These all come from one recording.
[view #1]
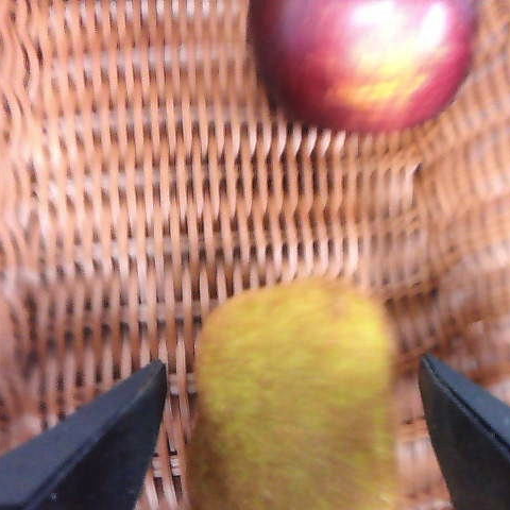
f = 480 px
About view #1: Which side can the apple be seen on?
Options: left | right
right

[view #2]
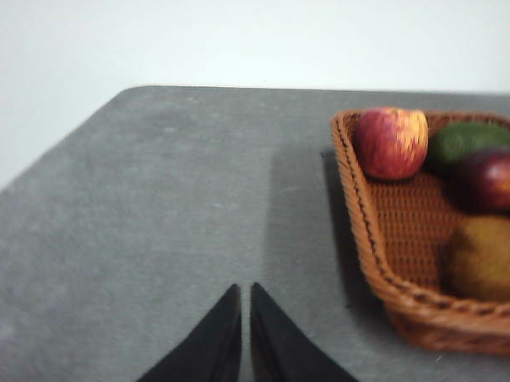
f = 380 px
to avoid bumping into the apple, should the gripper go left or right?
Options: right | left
left

